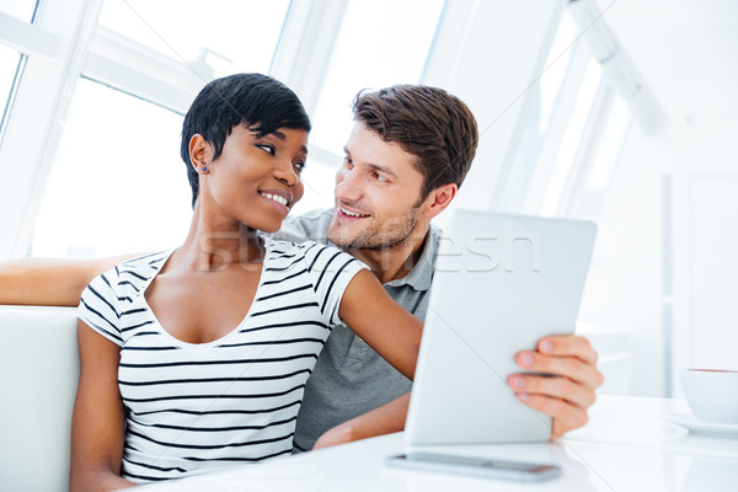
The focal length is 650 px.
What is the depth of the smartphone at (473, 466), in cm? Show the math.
Edges: (387, 458), (559, 475)
Actual size across the line of sight ≈ 15.1 cm
Size in pixels = √((559 − 387)² + (475 − 458)²) = 173 px
Distance = focal length × actual size ÷ size in pixels = 650 × 15.1 ÷ 173 = 56.7 cm
